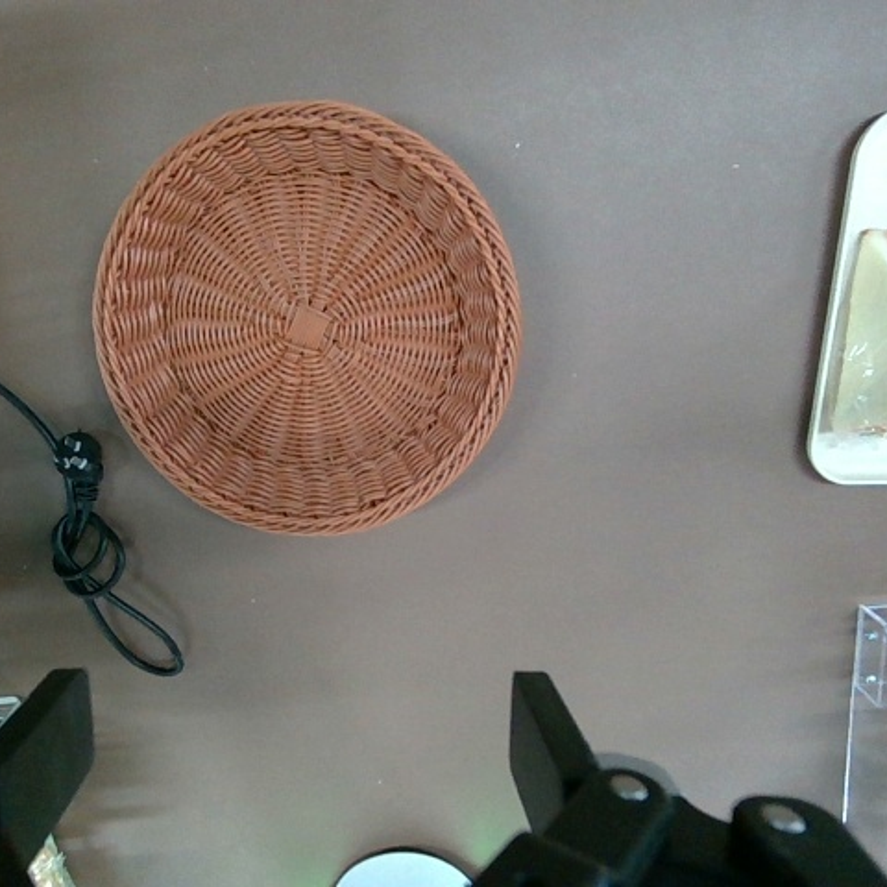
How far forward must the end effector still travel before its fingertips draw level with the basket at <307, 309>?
38.1 centimetres from the fingertips.
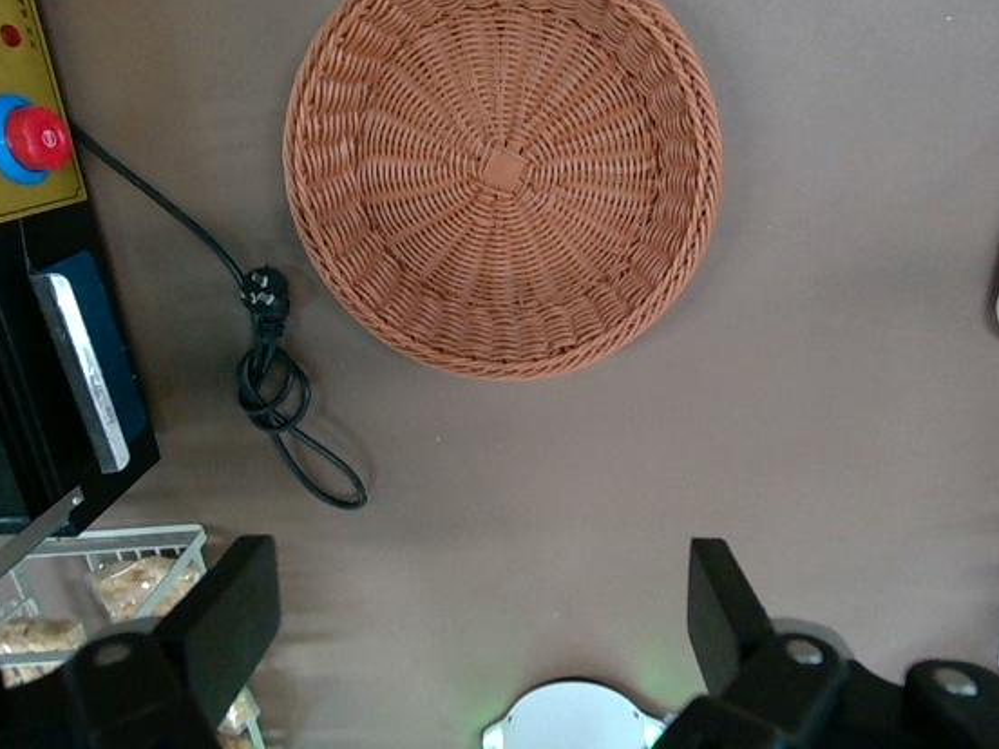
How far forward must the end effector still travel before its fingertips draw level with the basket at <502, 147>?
36.2 centimetres from the fingertips.
